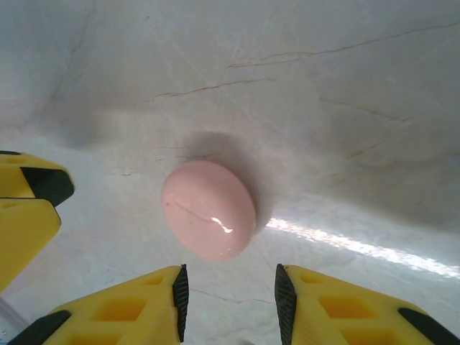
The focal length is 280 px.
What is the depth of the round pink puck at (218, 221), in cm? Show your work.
Actual size ≈ 4.7 cm
Endpoints: (178, 168), (240, 251)
Apparent size = √((240 − 178)² + (251 − 168)²) = 104 px
Distance = focal length × actual size ÷ apparent size = 280 × 4.7 ÷ 104 = 12.7 cm
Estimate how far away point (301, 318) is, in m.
0.06
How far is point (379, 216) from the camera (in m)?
0.10
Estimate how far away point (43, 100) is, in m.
0.21
